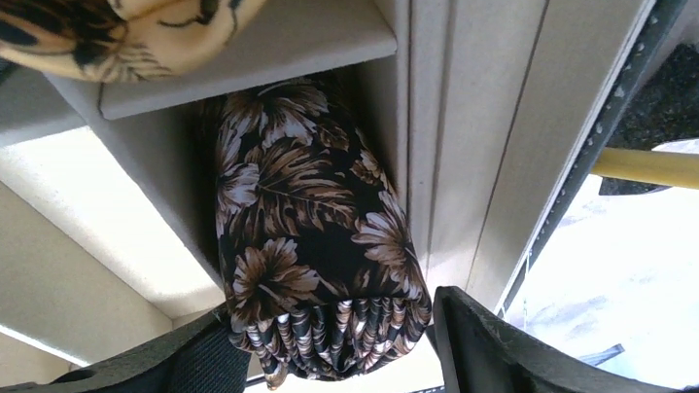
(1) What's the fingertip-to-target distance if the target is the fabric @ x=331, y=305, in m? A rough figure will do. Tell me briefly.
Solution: 0.06 meters in a straight line.
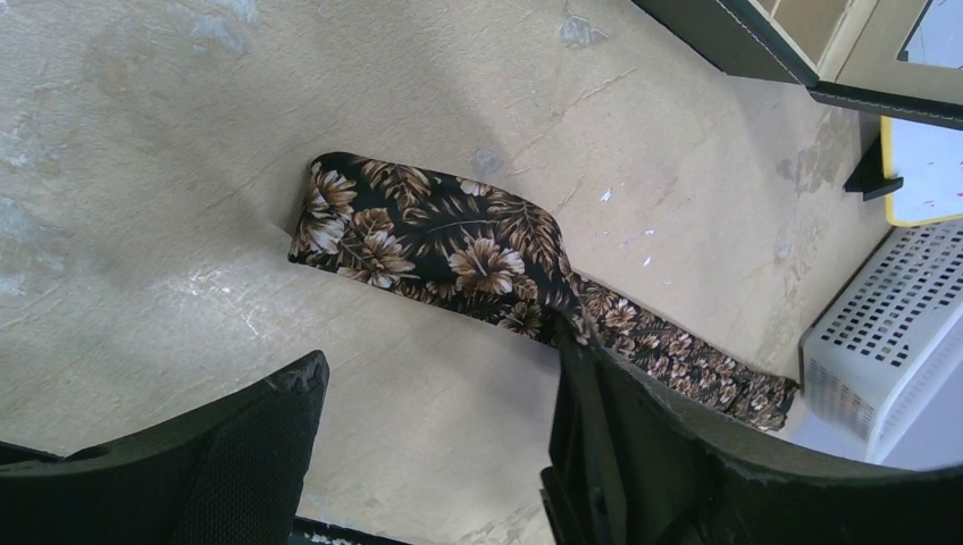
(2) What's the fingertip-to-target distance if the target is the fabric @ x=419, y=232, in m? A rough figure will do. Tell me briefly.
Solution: 0.04 meters in a straight line.
